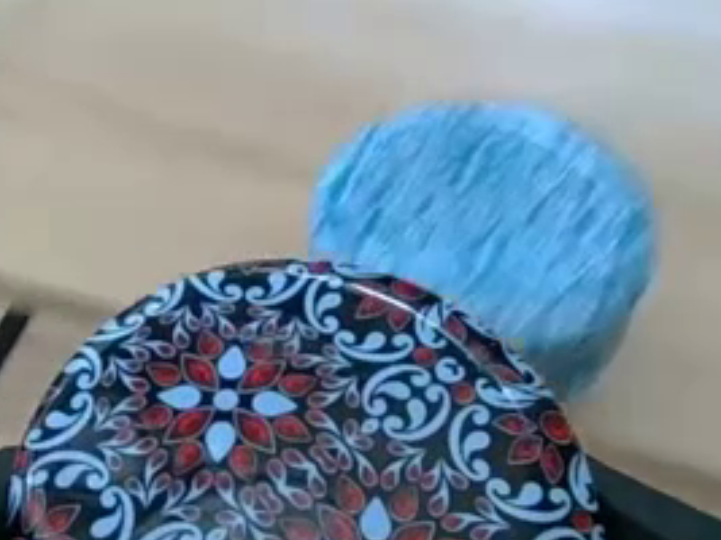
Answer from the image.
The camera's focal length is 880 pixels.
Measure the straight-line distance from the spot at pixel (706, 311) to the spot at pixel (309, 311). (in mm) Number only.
132
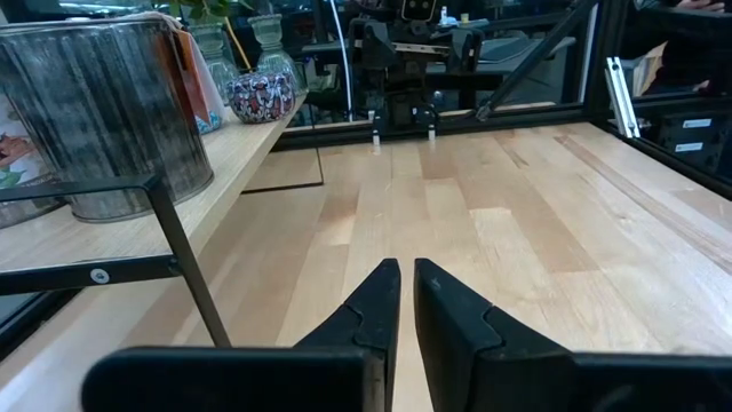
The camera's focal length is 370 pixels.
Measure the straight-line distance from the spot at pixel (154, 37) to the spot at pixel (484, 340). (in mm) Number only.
205
